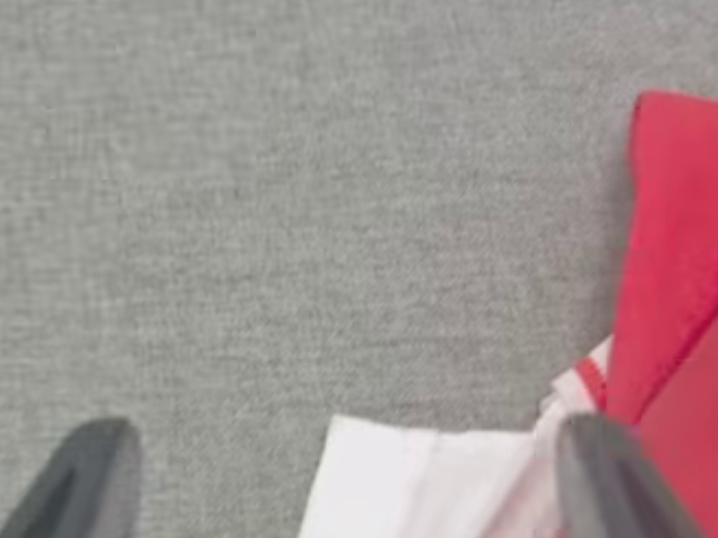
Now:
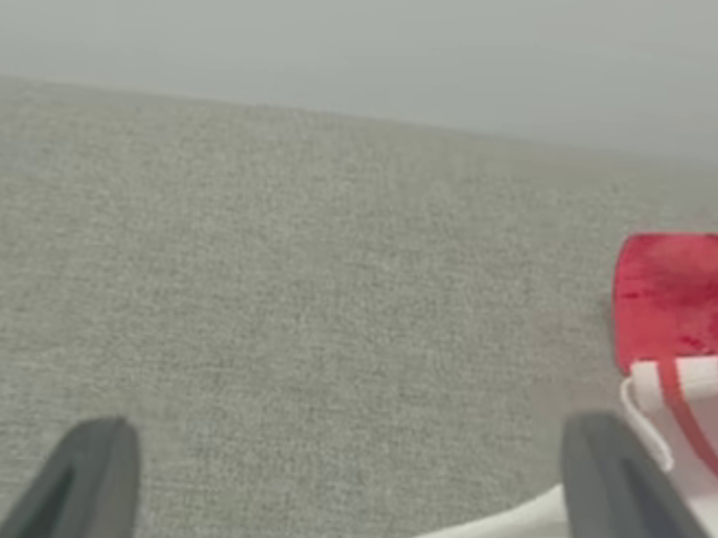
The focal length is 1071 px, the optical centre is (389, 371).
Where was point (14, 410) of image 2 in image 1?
out of view
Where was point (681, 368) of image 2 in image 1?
moved
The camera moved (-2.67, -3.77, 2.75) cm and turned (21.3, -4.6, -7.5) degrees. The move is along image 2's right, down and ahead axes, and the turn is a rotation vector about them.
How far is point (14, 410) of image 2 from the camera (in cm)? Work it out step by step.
In image 1: out of view, so can't triangulate
Depth ≈ 24.0 cm
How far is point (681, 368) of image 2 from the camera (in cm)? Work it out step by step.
In image 1: it moved, so can't triangulate
Depth ≈ 20.4 cm
